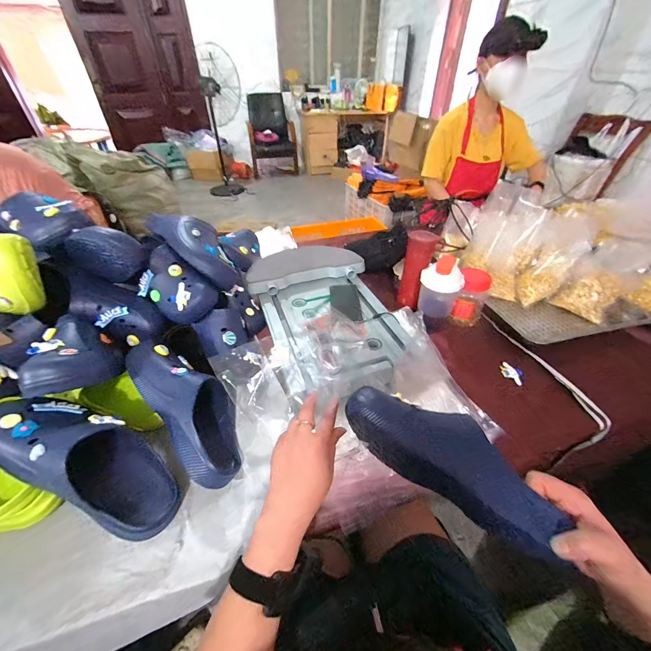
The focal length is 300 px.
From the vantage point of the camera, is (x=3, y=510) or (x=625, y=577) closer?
(x=625, y=577)

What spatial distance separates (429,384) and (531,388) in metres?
0.247

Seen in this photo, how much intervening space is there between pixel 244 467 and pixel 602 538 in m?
0.477

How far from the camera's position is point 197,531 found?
1.529 ft

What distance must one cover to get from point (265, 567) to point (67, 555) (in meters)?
0.373

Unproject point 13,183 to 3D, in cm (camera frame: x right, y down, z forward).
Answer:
(-103.0, -46.8, 99.5)

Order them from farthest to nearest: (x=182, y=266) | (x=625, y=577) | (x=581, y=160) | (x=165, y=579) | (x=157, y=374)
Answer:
(x=581, y=160)
(x=182, y=266)
(x=157, y=374)
(x=165, y=579)
(x=625, y=577)

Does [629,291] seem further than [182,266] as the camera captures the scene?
Yes

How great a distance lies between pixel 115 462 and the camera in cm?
45.4

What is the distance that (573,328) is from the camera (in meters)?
0.861

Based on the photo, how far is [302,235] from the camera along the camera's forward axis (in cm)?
204.6

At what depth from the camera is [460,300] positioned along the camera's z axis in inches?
31.08

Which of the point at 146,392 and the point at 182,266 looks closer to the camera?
the point at 146,392

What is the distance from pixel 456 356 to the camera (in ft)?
2.502

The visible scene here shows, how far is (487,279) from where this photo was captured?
762mm

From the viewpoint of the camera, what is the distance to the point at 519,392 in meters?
0.680

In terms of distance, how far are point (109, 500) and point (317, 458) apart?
0.319 m

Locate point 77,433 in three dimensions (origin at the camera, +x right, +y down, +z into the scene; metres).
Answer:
(-0.366, 0.159, 0.445)

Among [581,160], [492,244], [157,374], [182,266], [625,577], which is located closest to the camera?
[625,577]

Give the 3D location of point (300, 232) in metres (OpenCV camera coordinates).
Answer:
(-0.171, -0.631, 2.045)

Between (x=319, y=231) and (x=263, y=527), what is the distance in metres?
1.936

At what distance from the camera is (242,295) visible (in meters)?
0.762

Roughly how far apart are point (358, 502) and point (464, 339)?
0.498 metres
